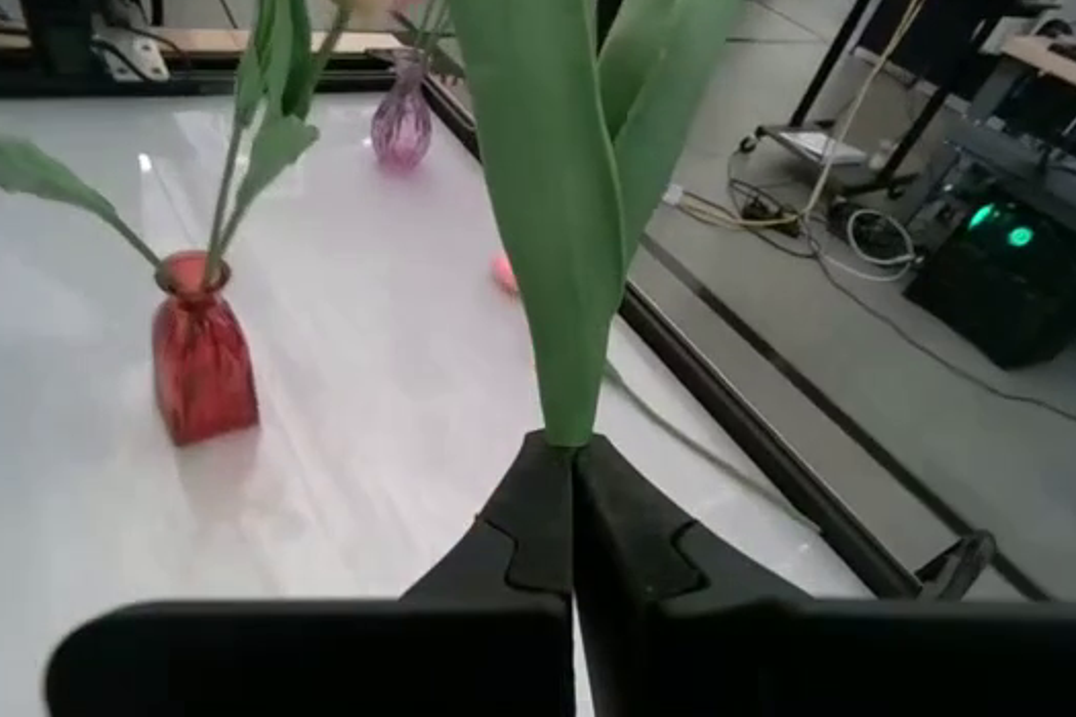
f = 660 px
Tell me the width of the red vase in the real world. 4.9 cm
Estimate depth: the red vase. 37.7 cm
